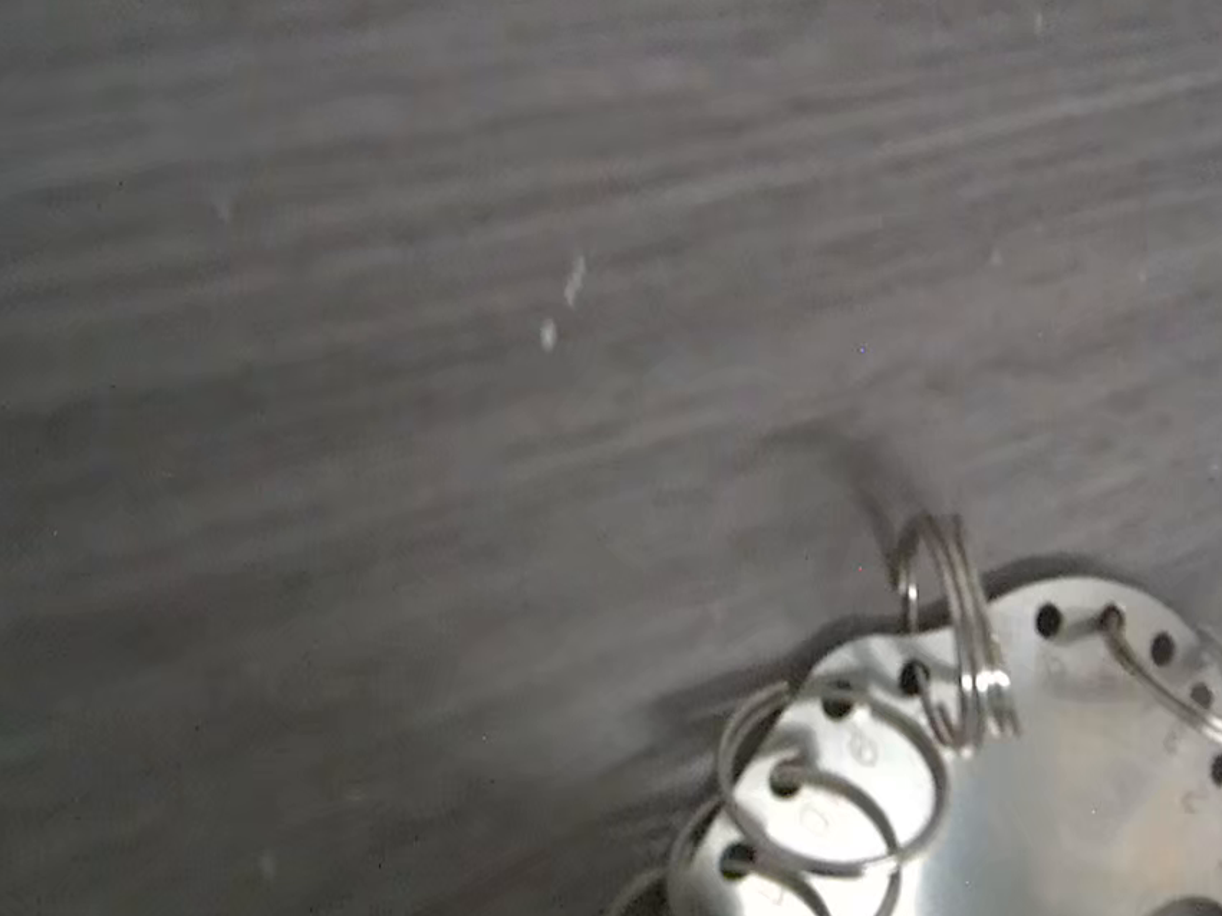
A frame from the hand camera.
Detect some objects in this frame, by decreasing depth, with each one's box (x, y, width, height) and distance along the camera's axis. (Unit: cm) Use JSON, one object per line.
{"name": "metal key ring holder", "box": [890, 515, 130, 237], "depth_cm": 11.4}
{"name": "metal key ring holder", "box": [712, 676, 239, 201], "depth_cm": 10.4}

